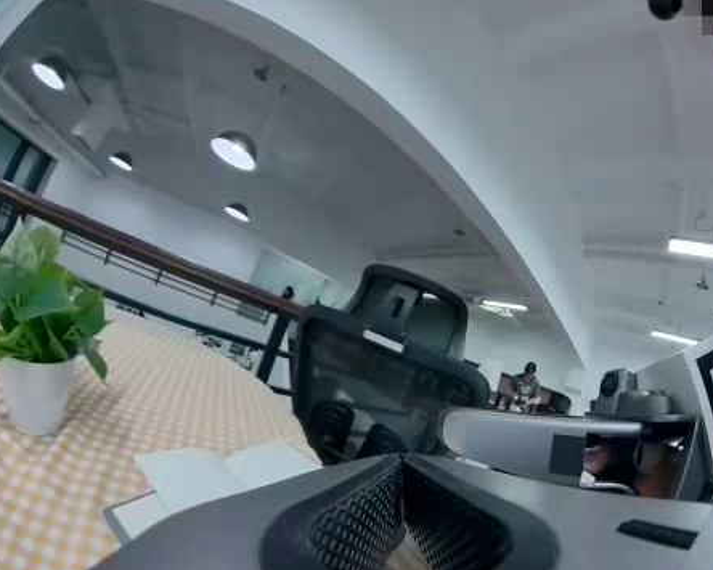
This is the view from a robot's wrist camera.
the camera and the notebook located at column 211, row 476 more than 21in apart?
(A) No
(B) Yes
A
Depth to the surface at column 191, row 326, please.
(A) 36.9in
(B) 63.8in
A
Which is the more distant of the surface at column 468, row 532 and the surface at column 185, row 304?
(A) the surface at column 185, row 304
(B) the surface at column 468, row 532
A
Between the surface at column 219, row 145 and the surface at column 373, row 418, which is at greater depth?
(A) the surface at column 373, row 418
(B) the surface at column 219, row 145
B
